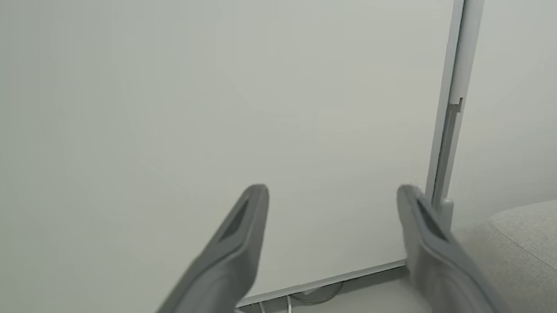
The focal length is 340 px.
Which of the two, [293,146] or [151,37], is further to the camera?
[293,146]

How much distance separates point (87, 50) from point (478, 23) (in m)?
0.727

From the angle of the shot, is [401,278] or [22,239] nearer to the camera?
[22,239]

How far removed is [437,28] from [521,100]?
32.3 cm

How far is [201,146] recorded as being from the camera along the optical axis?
2.081 feet

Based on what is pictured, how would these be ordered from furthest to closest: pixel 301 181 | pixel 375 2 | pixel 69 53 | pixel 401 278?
pixel 401 278 → pixel 301 181 → pixel 375 2 → pixel 69 53

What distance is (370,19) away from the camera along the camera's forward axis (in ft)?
2.051

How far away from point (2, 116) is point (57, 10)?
17.6cm

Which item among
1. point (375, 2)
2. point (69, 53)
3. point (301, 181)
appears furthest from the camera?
point (301, 181)

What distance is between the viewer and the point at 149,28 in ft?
1.839

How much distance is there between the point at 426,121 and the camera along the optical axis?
72.3 centimetres

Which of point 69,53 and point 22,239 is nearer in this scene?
point 69,53

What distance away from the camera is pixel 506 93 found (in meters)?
0.744

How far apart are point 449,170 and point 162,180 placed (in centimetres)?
64.0

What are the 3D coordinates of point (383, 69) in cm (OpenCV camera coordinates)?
(21.0, -17.7, 66.1)

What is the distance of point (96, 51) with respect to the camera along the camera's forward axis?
556 mm

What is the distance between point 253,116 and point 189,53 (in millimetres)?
146

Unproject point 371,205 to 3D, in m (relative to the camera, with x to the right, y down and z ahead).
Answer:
(0.218, 0.115, 0.763)

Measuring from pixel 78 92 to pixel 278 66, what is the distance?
0.309 metres

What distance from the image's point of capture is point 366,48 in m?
0.641

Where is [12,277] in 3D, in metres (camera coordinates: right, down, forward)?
(-0.444, 0.205, 0.634)

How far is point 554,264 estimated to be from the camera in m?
0.397

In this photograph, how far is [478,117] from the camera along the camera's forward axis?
2.459 ft
